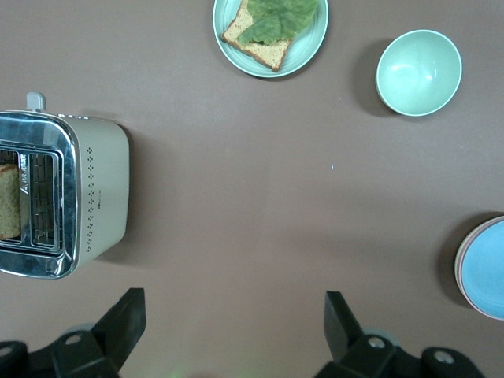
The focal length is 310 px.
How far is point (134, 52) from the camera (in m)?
0.570
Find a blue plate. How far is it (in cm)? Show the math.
Position in the image: (480, 256)
Edges: (479, 226), (479, 310)
Size in the image = 310 − 226 = 84 px
Physical size ≈ 15.9 cm
Distance = focal length × physical size ÷ size in the image = 310 × 15.9 ÷ 84 = 58.7 cm
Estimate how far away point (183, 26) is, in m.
0.557
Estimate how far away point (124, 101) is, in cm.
58.6
